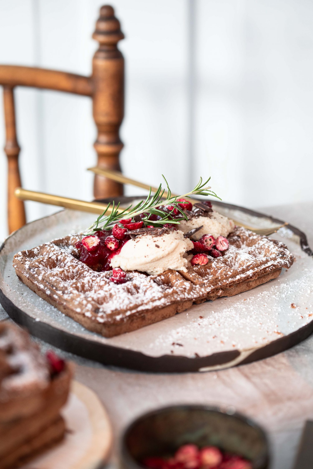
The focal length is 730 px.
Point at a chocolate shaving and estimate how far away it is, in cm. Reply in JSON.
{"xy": [149, 231], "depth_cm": 54.1}
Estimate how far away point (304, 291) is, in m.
0.546
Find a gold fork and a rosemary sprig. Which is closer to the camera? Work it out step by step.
Gold fork: pixel (147, 187), depth ≈ 66.7 cm
Rosemary sprig: pixel (151, 207), depth ≈ 56.0 cm
Depths: 56.0 < 66.7
Answer: rosemary sprig
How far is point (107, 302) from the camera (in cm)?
49.6
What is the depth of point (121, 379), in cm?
45.9
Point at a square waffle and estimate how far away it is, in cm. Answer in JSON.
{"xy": [142, 287], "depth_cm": 51.3}
